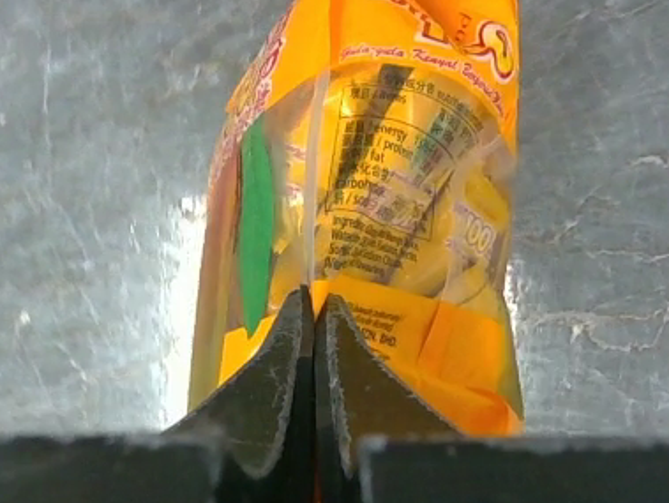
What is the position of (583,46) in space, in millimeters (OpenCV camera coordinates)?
(107, -88, 293)

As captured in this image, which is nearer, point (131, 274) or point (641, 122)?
point (641, 122)

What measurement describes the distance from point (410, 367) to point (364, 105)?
62mm

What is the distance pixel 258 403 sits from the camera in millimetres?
89

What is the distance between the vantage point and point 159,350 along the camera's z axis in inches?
12.66

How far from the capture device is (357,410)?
3.43 inches

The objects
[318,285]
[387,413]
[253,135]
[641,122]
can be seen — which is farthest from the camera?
[641,122]

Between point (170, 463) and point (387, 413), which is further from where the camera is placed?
point (387, 413)

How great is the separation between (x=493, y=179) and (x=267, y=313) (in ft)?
0.223

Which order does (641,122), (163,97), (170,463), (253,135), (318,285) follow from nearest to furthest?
(170,463) → (318,285) → (253,135) → (641,122) → (163,97)

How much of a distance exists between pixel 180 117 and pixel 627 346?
0.727 feet

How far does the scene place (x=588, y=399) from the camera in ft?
0.979

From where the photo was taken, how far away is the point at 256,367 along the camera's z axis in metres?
0.102

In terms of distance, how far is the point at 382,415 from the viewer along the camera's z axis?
85 millimetres

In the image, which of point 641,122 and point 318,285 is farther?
point 641,122

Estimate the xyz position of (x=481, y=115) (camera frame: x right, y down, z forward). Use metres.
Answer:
(0.037, -0.035, 0.174)

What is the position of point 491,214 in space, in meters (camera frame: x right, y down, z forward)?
(0.040, -0.010, 0.178)

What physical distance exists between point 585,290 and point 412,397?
226mm

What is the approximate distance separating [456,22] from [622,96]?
5.60 inches

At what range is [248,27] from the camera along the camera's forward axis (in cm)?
31.1

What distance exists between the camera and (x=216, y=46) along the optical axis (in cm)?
31.3

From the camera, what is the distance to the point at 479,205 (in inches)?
6.87

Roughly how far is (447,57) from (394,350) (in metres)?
0.073
